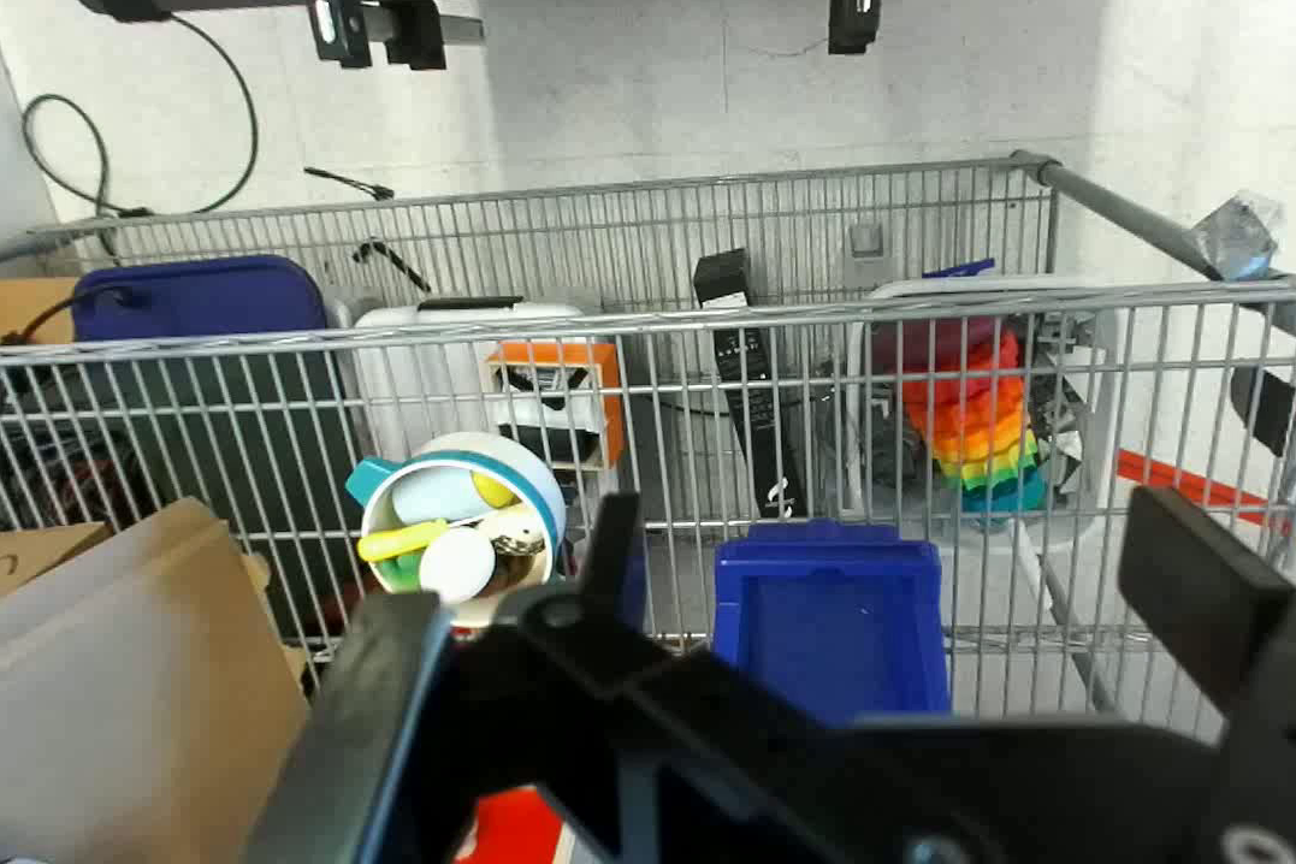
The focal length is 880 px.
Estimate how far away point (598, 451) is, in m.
1.036
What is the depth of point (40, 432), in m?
0.800
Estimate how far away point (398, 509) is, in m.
0.583
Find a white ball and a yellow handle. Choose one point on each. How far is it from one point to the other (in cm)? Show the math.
White ball: pixel (459, 555), depth ≈ 55.2 cm
Yellow handle: pixel (389, 543), depth ≈ 56.3 cm
Difference in the image plane ≈ 4.8 cm
Depth difference = 56.3 - 55.2 = 1.1 cm
Straight-line distance = √(difference in the image plane² + depth difference²) = √(4.8² + 1.1²) = 4.9 cm
